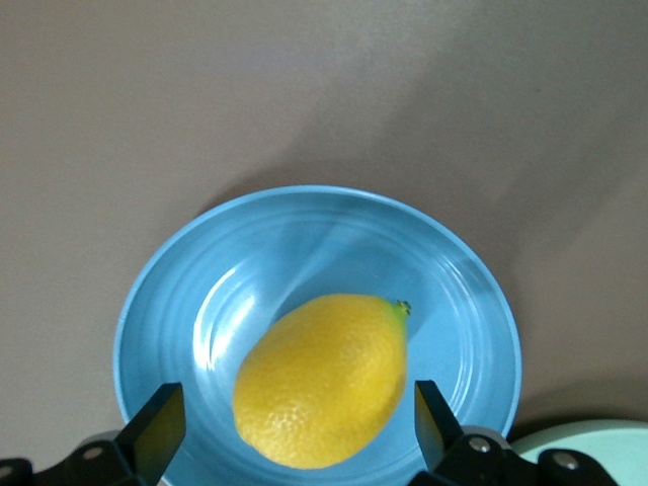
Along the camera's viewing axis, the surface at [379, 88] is 17 cm out.
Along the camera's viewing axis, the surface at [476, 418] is 20 cm out.
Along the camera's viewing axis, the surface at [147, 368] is 19 cm out.
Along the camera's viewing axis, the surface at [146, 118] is 18 cm out.
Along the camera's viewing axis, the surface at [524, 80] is 17 cm out.
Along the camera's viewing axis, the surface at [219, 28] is 17 cm out.
